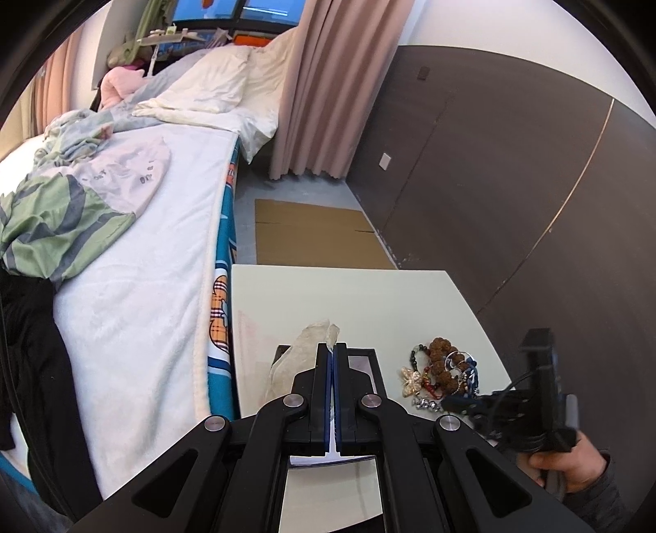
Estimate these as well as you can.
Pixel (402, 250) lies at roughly one hundred twenty-four centimetres from the camera.
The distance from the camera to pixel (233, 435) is seven centimetres.
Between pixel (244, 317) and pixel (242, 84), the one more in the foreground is pixel (244, 317).
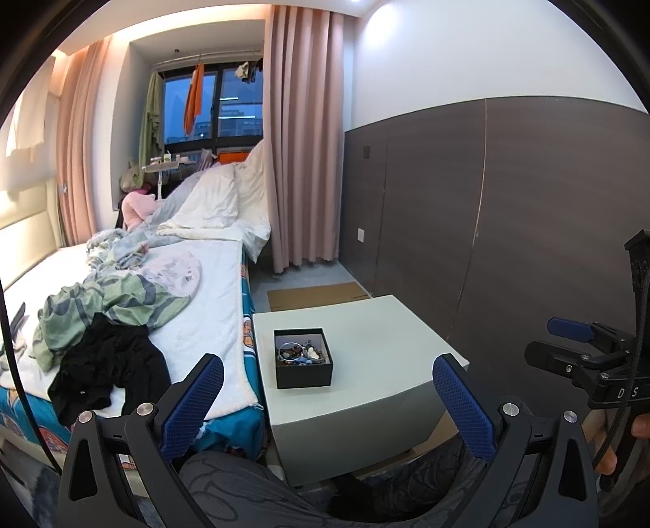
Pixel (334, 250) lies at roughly two hundred nineteen centimetres from the camera.
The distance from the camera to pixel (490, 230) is seventy-six centimetres.
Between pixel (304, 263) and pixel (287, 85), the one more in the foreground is pixel (287, 85).
